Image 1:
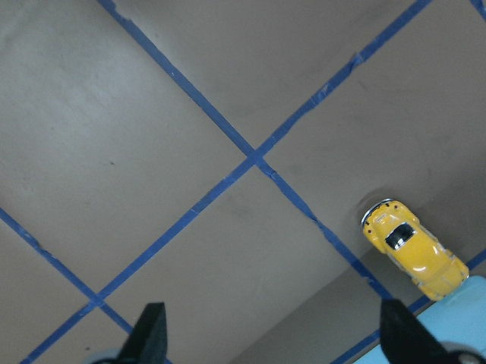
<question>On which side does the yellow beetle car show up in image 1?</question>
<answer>right</answer>
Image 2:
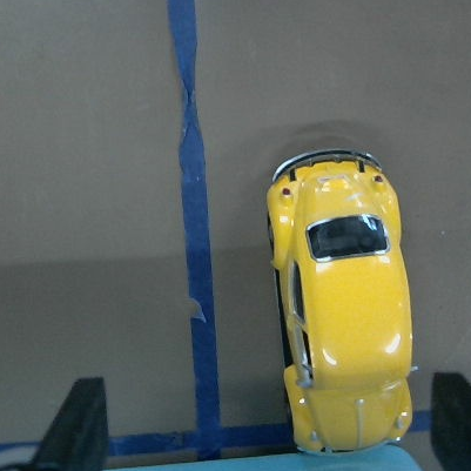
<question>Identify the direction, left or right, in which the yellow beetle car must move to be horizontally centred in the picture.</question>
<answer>left</answer>
